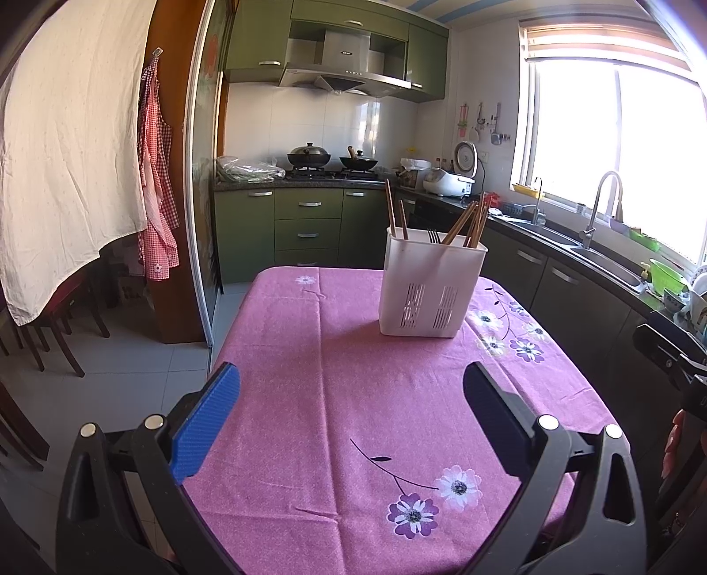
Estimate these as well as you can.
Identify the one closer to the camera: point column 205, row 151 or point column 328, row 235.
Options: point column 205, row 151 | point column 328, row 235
point column 205, row 151
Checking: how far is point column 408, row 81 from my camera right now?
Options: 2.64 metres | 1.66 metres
1.66 metres
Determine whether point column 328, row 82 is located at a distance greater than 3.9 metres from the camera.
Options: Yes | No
No
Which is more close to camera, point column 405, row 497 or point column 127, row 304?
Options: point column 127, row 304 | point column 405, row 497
point column 405, row 497
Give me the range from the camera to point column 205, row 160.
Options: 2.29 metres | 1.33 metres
1.33 metres
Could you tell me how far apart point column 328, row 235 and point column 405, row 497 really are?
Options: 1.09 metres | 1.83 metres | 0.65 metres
1.83 metres
